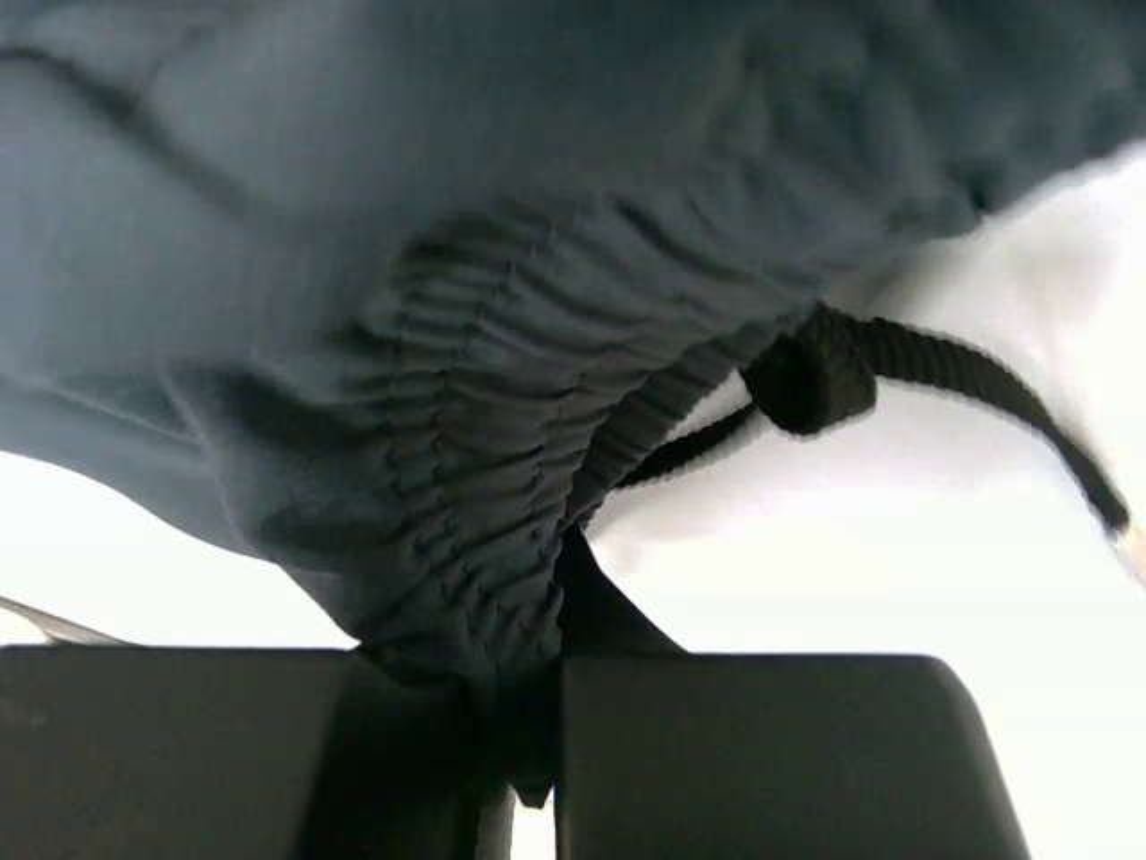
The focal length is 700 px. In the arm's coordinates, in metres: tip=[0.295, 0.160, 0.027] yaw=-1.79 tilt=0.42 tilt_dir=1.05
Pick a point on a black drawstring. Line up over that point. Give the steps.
Black drawstring: pixel (810, 384)
Going straight down, the gripper lands at: (574, 466)
Gap right in the picture ≈ 0.044 m
Gap up in the picture ≈ 0.048 m
Picture right, in the arm's axes = (cos(yaw), sin(yaw)) = (cos(-1.79), sin(-1.79)) = (-0.217, -0.976)
Picture up, in the arm's axes = (-sin(yaw), cos(yaw)) = (0.976, -0.217)
Move = gap right × picture right + gap up × picture up = 0.044 × (-0.217, -0.976) + 0.048 × (0.976, -0.217) = (0.037, -0.053) m
Goal = tip + move = (0.295, 0.160) + (0.037, -0.053) = (0.332, 0.107) m
Distance to move = √(0.037² + (-0.053)²) = 0.065 m
Already lined up (within 0.02 m)? 0.065 ≥ 0.02, so no
